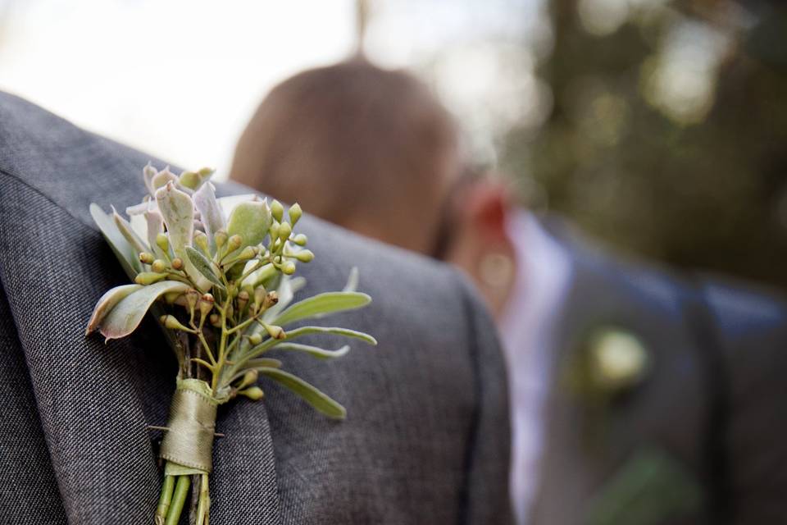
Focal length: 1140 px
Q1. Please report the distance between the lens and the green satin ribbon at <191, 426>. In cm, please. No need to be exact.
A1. ~38 cm

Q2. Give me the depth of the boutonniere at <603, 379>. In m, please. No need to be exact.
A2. ~0.86 m

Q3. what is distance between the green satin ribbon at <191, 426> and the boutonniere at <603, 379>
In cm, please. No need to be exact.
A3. ~54 cm

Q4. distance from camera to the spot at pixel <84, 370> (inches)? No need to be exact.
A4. ~15 in

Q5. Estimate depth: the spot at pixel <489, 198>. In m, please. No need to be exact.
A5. ~0.80 m

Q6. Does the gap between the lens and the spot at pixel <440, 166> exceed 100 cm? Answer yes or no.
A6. no

